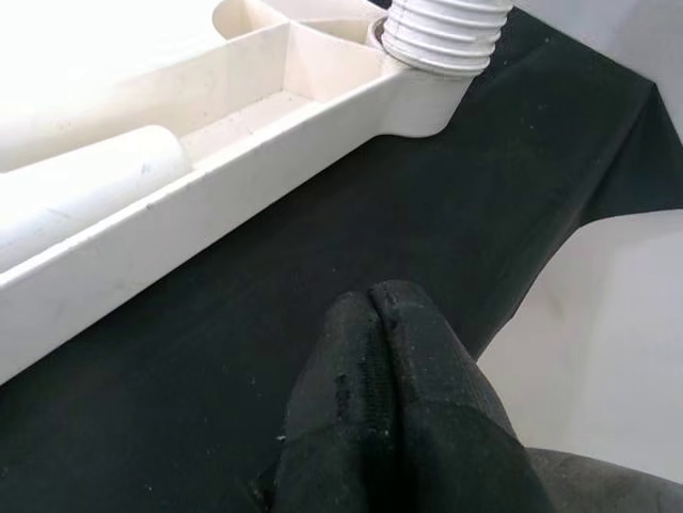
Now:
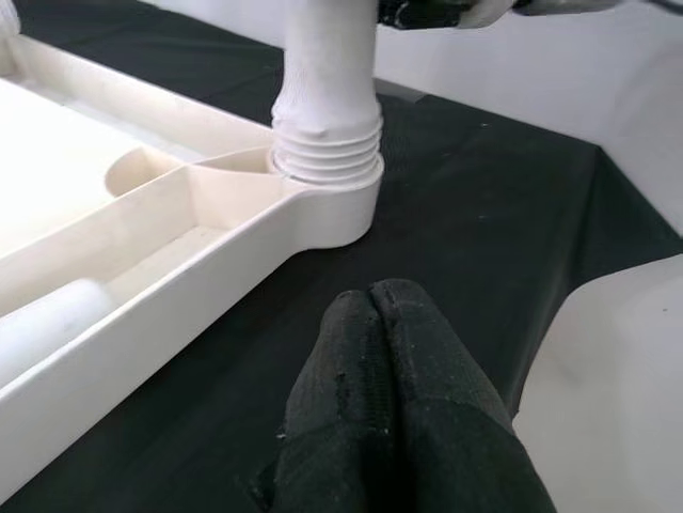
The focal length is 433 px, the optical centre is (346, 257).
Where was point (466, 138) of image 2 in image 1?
[530, 52]
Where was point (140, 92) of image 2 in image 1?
out of view
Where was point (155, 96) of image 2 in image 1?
out of view
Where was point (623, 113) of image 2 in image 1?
out of view
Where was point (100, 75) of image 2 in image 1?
out of view
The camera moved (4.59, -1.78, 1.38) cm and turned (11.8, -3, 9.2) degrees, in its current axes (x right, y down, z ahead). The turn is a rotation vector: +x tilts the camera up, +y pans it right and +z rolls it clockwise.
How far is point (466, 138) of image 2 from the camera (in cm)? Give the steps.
In image 1: (530, 52)
Lens distortion: small
Without the rotation = (530, 52) rotated by (-11.8, 3, -9.2) degrees = (515, 123)
Parallax in x = 515 - 466 = 49 px
Pixels from centre = 515 - 346 = 169 px
Depth = (focal length * move right - pixels from centre * move ahead) / parallax = (433 * 4.59 - 169 * 1.38) / 49 = (1987.47 - 233.22) / 49 = 1754.25 / 49 = 35.8 cm
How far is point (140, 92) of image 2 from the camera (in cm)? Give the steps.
In image 1: out of view, so can't triangulate
Depth by eye ≈ 27.6 cm
